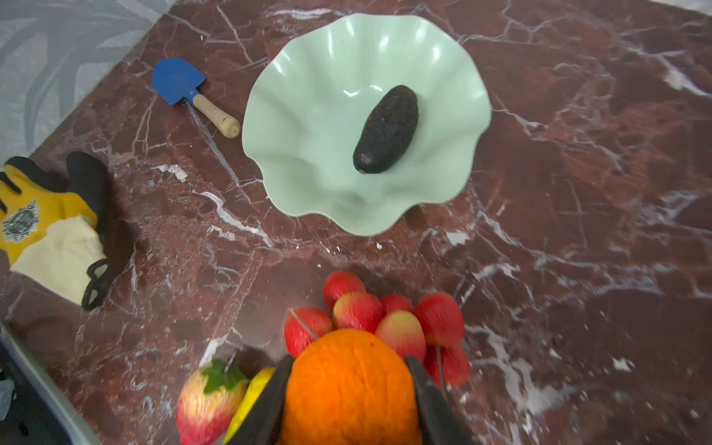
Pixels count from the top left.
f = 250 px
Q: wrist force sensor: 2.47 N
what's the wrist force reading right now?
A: The wrist force sensor reads 2.47 N.
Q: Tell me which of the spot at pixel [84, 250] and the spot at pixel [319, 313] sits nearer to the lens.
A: spot at pixel [319, 313]
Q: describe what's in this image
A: A gripper holds an orange over a reddish-brown marbled surface with a wavy pale green bowl holding a dark avocado, a small trowel, a yellow and black glove and some red and yellow fruit.
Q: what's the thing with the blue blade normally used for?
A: digging or scooping soil
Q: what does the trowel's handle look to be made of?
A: wood
